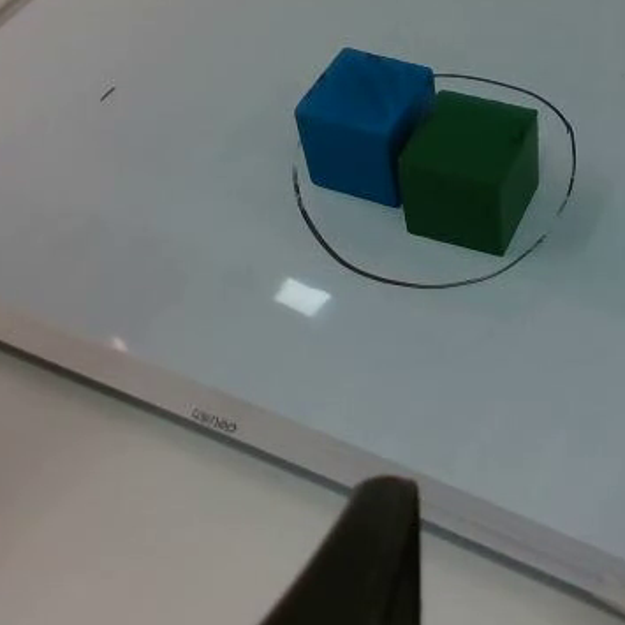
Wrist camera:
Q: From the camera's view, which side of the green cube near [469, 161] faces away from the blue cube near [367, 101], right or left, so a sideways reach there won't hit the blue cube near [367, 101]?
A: right
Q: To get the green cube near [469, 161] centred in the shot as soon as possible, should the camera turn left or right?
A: right
